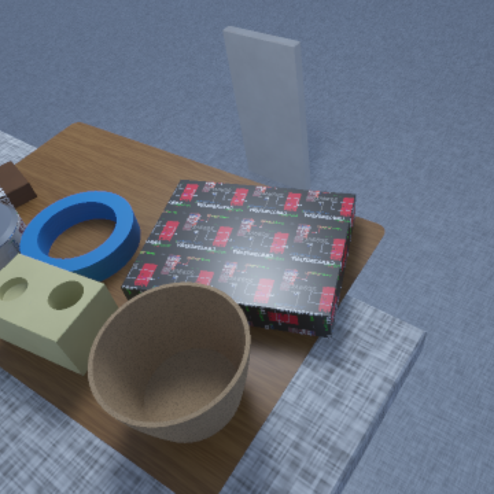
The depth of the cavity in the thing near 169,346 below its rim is 6.3 cm.
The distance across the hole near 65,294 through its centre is 2.8 cm.
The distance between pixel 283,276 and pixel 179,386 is 11.6 cm.
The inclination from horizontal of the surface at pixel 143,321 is 78 degrees.
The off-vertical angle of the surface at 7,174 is 90 degrees.
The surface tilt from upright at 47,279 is 90 degrees.
